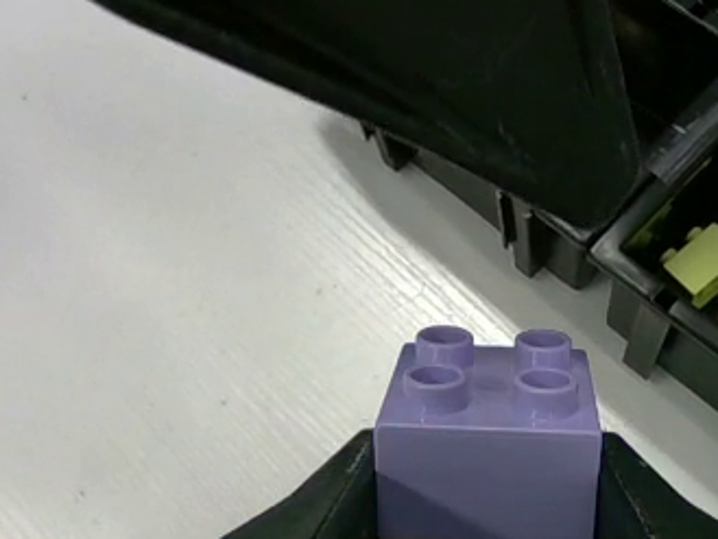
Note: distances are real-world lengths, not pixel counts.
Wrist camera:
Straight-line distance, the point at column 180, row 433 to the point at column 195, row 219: 10.9 cm.
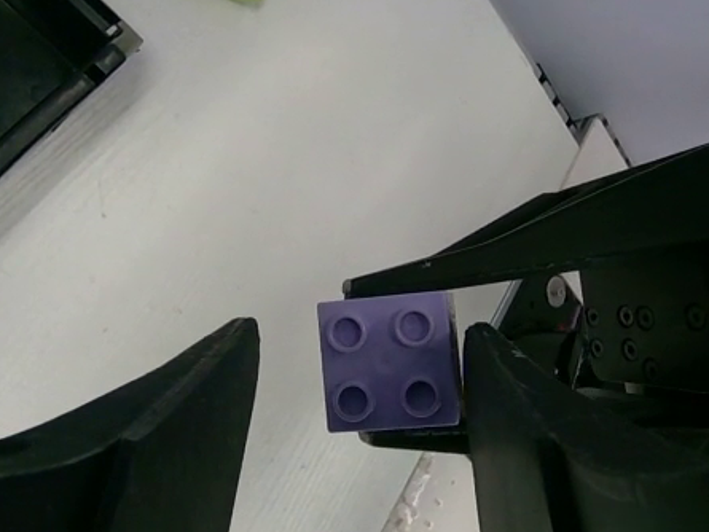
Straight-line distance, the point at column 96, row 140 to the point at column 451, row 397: 27.9 cm.
